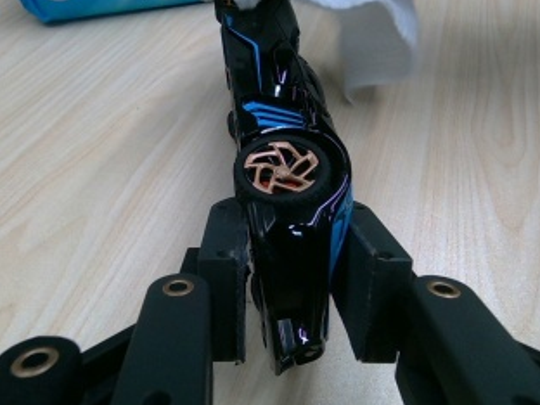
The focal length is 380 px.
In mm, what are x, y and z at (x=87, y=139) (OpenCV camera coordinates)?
(-92, -32, 186)

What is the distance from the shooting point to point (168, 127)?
191mm

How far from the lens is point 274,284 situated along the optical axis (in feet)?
0.23

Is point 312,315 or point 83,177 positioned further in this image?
point 83,177

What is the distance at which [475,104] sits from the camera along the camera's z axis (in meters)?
0.20

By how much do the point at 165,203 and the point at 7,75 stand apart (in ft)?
0.49

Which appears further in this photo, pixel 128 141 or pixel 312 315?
pixel 128 141

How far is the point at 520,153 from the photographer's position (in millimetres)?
181

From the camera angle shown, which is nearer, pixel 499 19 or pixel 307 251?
pixel 307 251

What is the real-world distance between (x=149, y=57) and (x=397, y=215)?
17.6 centimetres

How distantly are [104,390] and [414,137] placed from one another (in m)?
0.17

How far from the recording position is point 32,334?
12.5cm

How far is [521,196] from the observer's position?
0.16 meters

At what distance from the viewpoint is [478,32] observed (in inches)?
9.87

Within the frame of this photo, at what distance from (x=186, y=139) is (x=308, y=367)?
0.393 ft

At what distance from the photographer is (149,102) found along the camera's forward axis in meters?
0.20

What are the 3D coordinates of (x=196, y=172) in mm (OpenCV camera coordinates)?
(-34, -14, 172)
